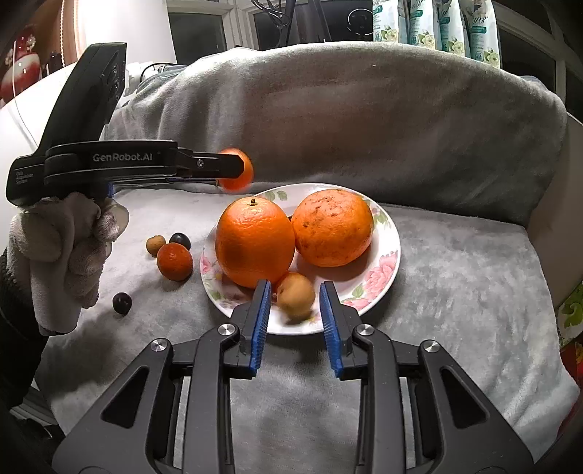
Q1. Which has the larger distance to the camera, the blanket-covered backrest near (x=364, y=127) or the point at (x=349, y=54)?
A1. the blanket-covered backrest near (x=364, y=127)

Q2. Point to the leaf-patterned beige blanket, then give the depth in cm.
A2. no leaf-patterned beige blanket visible

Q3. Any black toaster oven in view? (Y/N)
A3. N

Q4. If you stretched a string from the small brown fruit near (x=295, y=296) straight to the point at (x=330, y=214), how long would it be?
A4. roughly 7 cm

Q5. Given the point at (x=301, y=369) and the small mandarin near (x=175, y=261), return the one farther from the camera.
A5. the small mandarin near (x=175, y=261)

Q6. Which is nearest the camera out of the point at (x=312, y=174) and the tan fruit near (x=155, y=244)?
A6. the tan fruit near (x=155, y=244)

